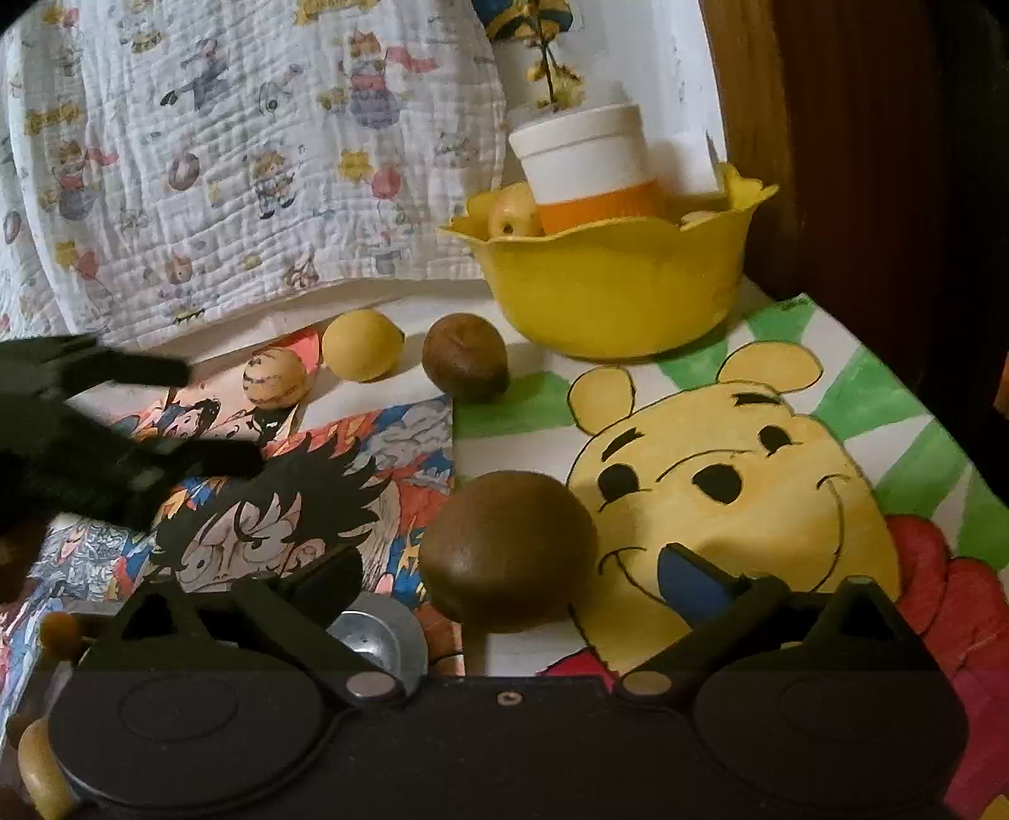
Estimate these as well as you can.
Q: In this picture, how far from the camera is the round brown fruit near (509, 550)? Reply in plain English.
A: Looking through the camera, the round brown fruit near (509, 550) is about 0.148 m away.
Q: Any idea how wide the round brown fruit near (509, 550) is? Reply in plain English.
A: The physical width of the round brown fruit near (509, 550) comes out to 0.055 m.
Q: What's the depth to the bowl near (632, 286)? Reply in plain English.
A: Judging by eye, the bowl near (632, 286) is 0.233 m from the camera.
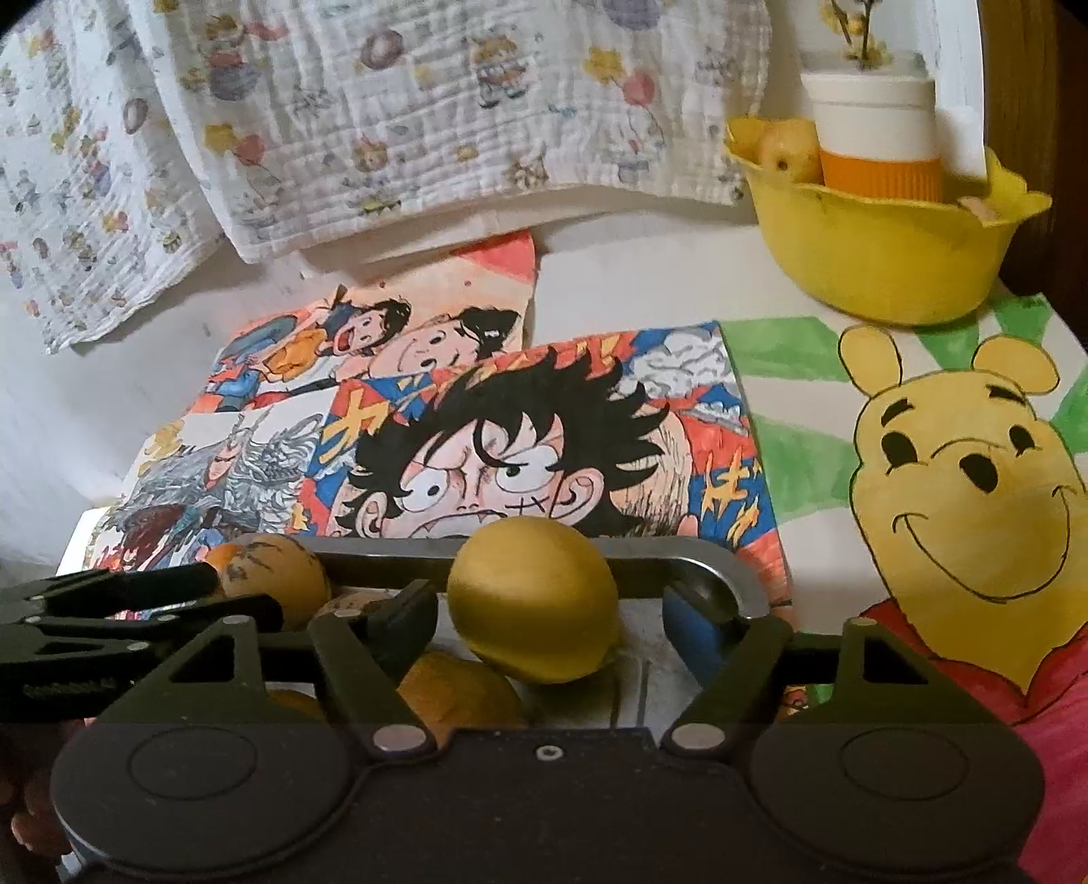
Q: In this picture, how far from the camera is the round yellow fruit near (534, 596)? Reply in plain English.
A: Looking through the camera, the round yellow fruit near (534, 596) is about 0.153 m away.
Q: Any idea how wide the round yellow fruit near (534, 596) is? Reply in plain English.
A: The physical width of the round yellow fruit near (534, 596) comes out to 0.056 m.
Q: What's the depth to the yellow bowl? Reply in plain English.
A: Judging by eye, the yellow bowl is 0.206 m from the camera.
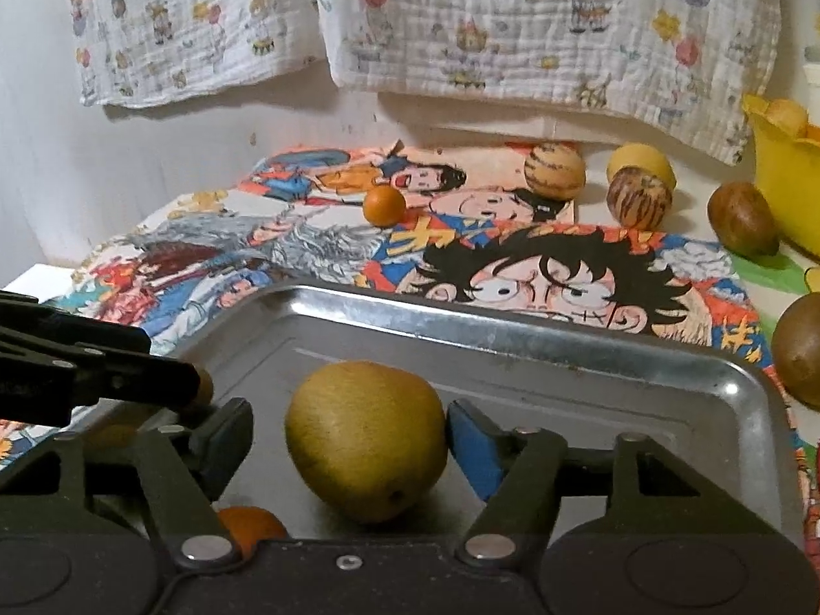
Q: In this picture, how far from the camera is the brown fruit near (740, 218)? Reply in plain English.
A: Looking through the camera, the brown fruit near (740, 218) is about 0.259 m away.
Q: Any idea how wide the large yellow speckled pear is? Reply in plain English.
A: The physical width of the large yellow speckled pear comes out to 0.049 m.
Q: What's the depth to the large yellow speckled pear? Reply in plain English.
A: Judging by eye, the large yellow speckled pear is 0.137 m from the camera.
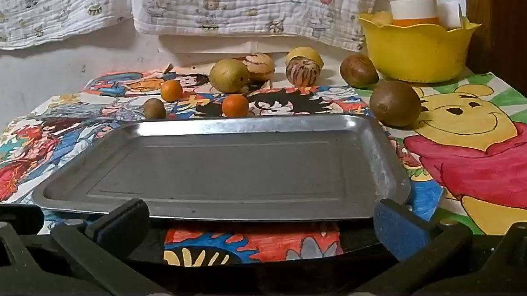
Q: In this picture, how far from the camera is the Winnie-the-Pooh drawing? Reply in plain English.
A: Looking through the camera, the Winnie-the-Pooh drawing is about 0.263 m away.
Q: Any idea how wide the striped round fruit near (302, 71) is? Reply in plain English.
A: The physical width of the striped round fruit near (302, 71) comes out to 0.052 m.
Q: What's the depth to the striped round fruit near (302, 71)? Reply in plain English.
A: Judging by eye, the striped round fruit near (302, 71) is 0.530 m from the camera.
